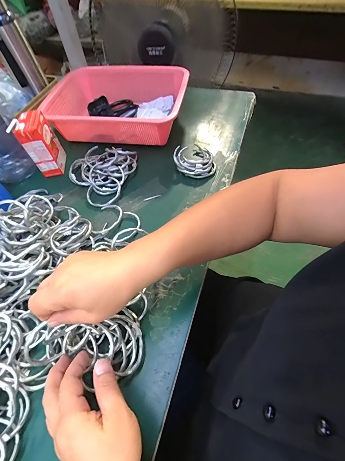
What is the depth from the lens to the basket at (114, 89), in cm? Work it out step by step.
Edges: (43, 100), (180, 107)
Real span across the view ≈ 32.3 cm
Span in pixels = √((180 − 43)² + (107 − 100)²) = 137 px
Focal length ≈ 240 px
Depth = focal length × real span ÷ span in pixels = 240 × 32.3 ÷ 137 = 56.6 cm
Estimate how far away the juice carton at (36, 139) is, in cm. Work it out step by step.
Edges: (16, 118), (63, 174)
Real span across the view ≈ 14.5 cm
Span in pixels = √((63 − 16)² + (174 − 118)²) = 73 px
Depth = focal length × real span ÷ span in pixels = 240 × 14.5 ÷ 73 = 47.7 cm
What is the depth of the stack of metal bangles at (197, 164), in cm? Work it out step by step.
Edges: (174, 163), (215, 163)
Real span across the view ≈ 8.2 cm
Span in pixels = 215 − 174 = 41 px
Depth = focal length × real span ÷ span in pixels = 240 × 8.2 ÷ 41 = 48.0 cm
